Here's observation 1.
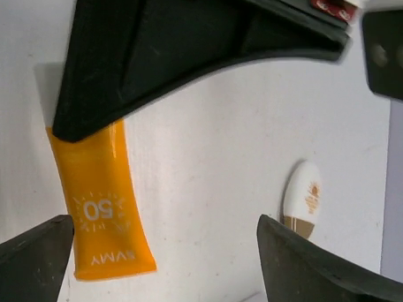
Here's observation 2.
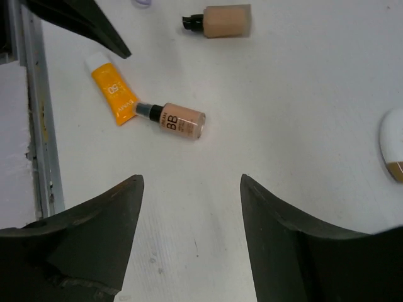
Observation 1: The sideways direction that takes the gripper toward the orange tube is left.
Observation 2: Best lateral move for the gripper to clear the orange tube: right.
